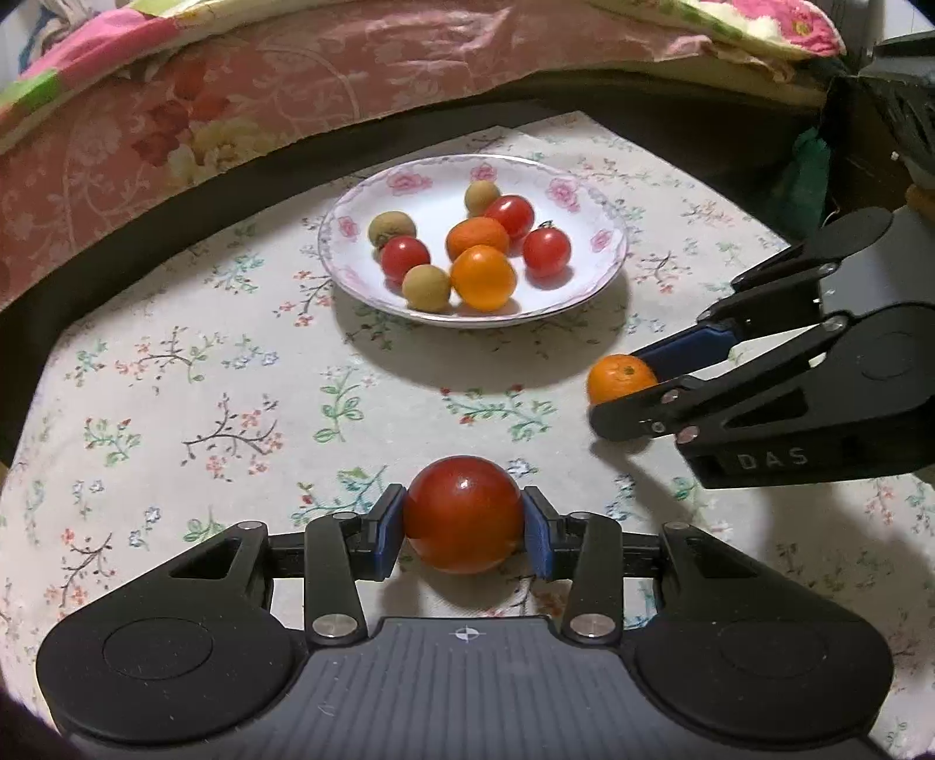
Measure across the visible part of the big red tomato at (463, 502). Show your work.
Real size ≈ 3.7 cm
Edges: (463, 456), (463, 574)
Size in pixels = 574 − 456 = 118 px
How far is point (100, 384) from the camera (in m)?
0.205
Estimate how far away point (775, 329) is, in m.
0.141
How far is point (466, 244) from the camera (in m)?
0.223
